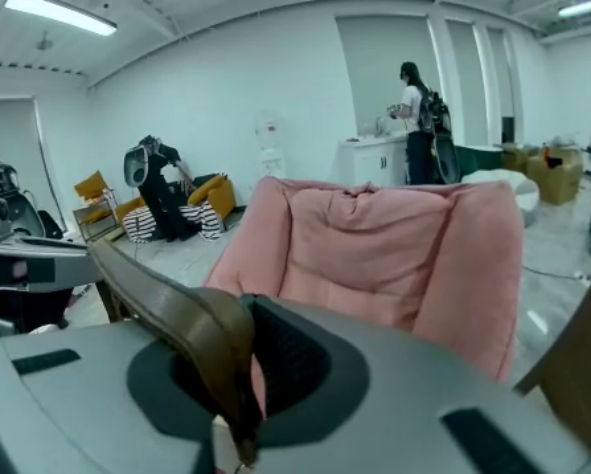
the spot at pixel column 378, row 277 vs the spot at pixel column 356, row 135, which is further away
spot at pixel column 356, row 135
Would you say the spot at pixel column 255, row 273 sits under 0.76 ft away from the camera?
Nope
please estimate depth for the spot at pixel column 82, row 144
Report lengths in feet.
5.8
depth from camera for the spot at pixel column 255, row 78
Report lengths in feet.
6.4
